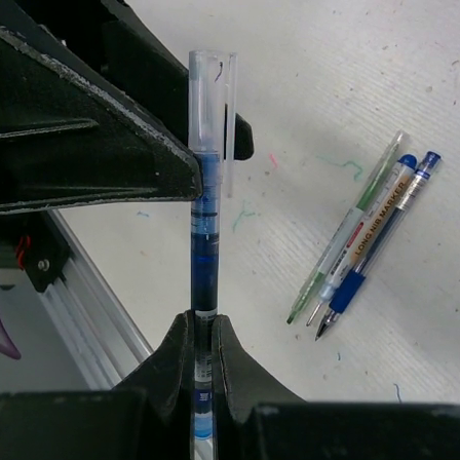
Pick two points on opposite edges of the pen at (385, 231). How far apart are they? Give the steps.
Actual size ≈ 13.6 cm
Edges: (317, 338), (435, 153)
Size in the image = √((435 - 317)² + (338 - 153)²) = 219 px
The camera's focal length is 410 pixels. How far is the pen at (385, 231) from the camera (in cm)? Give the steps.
Distance = focal length · actual size / size in the image = 410 · 13.6 / 219 = 25.5 cm
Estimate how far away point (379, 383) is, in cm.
25.2
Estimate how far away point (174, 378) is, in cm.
8.5
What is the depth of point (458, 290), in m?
0.229
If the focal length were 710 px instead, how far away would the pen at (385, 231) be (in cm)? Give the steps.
Distance = focal length · actual size / size in the image = 710 · 13.6 / 219 = 44.1 cm
